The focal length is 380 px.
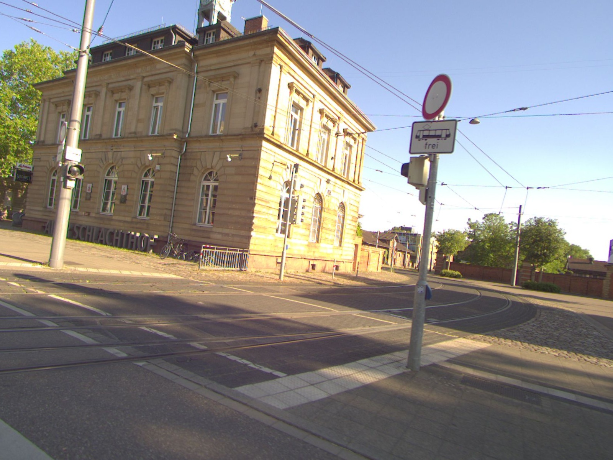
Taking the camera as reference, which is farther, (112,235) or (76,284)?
(112,235)

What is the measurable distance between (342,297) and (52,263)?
8690 mm

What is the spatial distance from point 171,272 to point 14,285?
5790mm

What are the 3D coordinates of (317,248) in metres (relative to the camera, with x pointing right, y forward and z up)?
(0.60, 22.33, -1.08)

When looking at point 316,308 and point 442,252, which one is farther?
point 442,252

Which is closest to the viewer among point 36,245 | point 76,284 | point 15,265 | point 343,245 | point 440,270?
point 76,284

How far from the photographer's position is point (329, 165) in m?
23.1

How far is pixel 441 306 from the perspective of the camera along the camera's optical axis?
14036 mm

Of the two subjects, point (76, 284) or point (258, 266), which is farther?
point (258, 266)

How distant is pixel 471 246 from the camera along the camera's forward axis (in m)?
62.5

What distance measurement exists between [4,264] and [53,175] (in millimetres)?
19903

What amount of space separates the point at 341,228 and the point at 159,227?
1185cm

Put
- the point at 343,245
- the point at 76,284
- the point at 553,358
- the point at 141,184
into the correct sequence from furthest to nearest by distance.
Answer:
1. the point at 343,245
2. the point at 141,184
3. the point at 76,284
4. the point at 553,358

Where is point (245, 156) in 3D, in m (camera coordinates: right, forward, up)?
(-2.82, 17.35, 3.22)

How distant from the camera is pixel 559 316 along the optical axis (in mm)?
16693

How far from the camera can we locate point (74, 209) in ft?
77.3

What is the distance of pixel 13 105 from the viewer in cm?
4152

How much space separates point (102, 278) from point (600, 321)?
20.2 m

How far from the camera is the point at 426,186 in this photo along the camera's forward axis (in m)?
5.42

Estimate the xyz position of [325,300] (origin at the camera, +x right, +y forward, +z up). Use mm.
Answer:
(527, 11015, -1990)

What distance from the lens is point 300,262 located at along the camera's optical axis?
20.7m

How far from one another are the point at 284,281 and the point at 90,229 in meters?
13.1

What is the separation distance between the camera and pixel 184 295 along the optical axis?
8.85 meters
